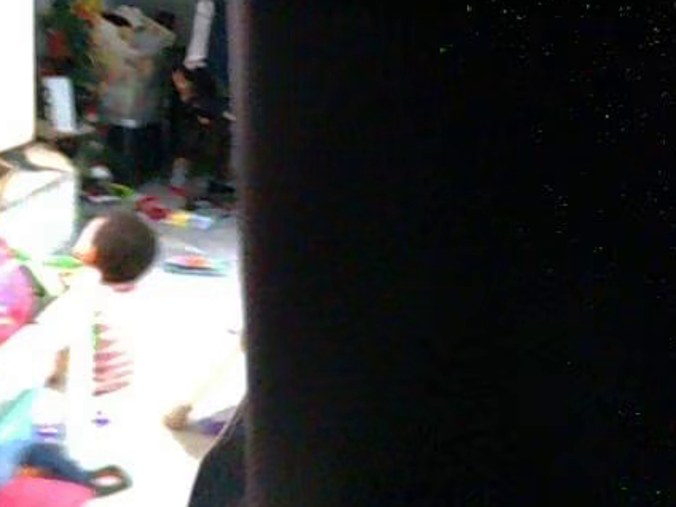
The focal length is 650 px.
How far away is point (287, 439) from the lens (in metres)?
0.067

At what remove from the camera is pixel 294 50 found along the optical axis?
0.196 feet

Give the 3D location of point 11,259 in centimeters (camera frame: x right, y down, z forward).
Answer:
(-47.3, 0.8, 91.5)

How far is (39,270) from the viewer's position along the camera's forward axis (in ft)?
3.338

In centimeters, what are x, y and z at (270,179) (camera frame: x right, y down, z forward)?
(-0.6, -0.7, 6.1)

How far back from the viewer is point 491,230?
0.060 m

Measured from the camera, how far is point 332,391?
6.5 centimetres

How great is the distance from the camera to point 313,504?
0.068 m

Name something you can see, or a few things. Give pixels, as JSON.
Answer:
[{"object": "thick dark broom handle", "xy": [504, 282]}]

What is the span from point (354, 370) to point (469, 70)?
0.030 metres

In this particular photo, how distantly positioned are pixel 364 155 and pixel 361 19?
12 mm

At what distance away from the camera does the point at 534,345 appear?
62mm

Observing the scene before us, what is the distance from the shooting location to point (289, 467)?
0.221 feet
